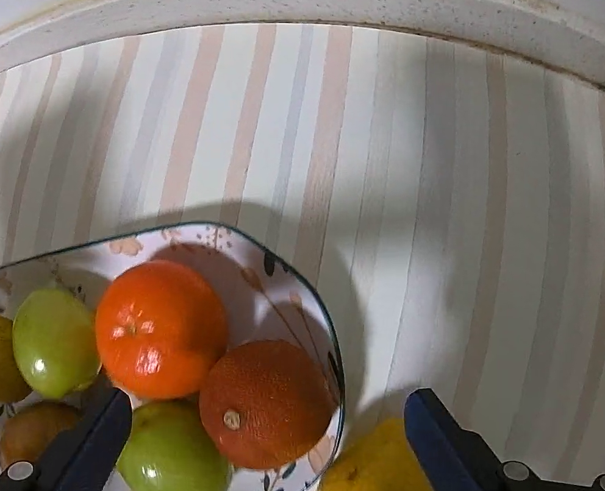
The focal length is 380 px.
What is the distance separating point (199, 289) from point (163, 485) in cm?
8.8

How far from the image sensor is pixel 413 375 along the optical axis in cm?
17.9

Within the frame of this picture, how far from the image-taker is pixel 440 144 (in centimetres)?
19.1

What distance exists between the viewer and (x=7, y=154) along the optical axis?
0.235m

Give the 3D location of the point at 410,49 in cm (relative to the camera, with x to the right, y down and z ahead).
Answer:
(6.6, -11.8, 19.8)

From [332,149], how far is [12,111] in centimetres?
27.5

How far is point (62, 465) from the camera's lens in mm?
61

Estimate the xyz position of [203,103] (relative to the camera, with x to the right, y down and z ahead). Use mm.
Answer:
(-58, -87, 212)

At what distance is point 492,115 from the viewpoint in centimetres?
18.8

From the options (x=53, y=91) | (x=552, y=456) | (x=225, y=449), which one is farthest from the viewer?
(x=53, y=91)

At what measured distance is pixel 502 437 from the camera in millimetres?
168

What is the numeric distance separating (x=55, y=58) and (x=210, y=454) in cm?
31.7

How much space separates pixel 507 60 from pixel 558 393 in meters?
0.199

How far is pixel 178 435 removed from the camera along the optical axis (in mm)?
137

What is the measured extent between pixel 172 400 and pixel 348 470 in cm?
8.4

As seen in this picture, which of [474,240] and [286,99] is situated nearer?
[474,240]

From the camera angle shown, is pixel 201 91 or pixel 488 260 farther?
pixel 201 91

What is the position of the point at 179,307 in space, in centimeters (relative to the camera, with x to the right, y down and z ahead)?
(-4.9, 2.4, 14.5)

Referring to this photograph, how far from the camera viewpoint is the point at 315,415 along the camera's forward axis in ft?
0.442

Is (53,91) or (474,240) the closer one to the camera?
(474,240)

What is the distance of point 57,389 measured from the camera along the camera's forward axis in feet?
0.516

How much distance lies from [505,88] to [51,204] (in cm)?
30.4

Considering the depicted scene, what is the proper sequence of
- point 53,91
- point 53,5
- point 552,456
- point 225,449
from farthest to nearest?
point 53,91 > point 53,5 > point 552,456 > point 225,449
